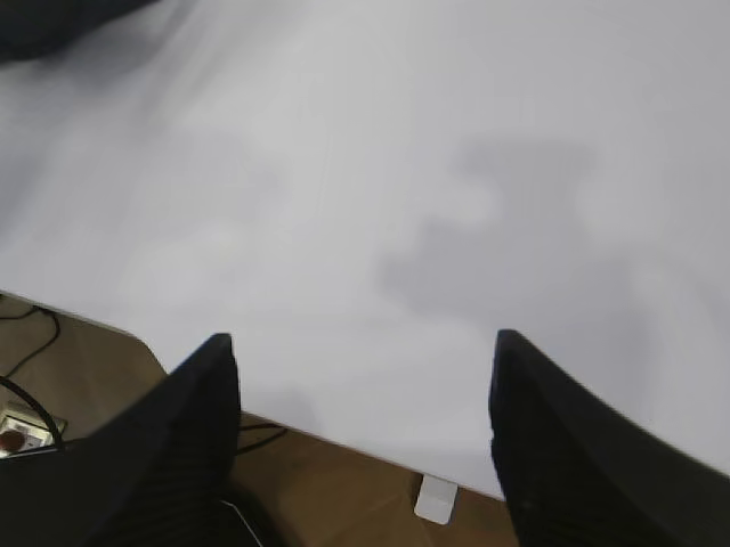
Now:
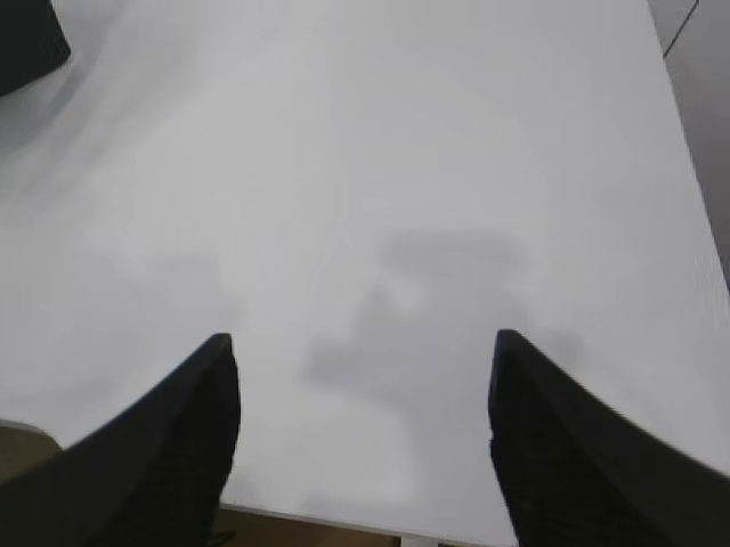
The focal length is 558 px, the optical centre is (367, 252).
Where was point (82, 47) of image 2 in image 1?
out of view
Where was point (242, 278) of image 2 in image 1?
[322, 226]
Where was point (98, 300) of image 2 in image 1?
[193, 229]
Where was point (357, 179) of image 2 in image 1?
[444, 137]
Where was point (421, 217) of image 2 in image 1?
[503, 184]
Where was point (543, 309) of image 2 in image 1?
[610, 296]
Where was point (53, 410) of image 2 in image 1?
[150, 325]
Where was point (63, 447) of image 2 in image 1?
[158, 358]
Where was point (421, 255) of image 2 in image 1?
[496, 225]
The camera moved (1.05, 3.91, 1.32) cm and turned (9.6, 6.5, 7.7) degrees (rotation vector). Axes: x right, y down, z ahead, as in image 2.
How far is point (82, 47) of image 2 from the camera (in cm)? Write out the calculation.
In image 1: out of view, so can't triangulate
Depth by eye ≈ 51.6 cm
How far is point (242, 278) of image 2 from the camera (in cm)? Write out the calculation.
In image 1: (322, 226)
Lens distortion: small
Without the rotation = (322, 226) rotated by (-9.6, -6.5, -7.7) degrees = (260, 331)
Parallax in y = 331 − 278 = 53 px
Pixels from centre = 331 − 252 = 79 px
Depth = (focal length × move down − pixels from centre × move ahead) / parallax = (558 × 3.91 − 79 × 1.32) / 53 = (2181.78 − 104.28) / 53 = 2077.5 / 53 = 39.2 cm
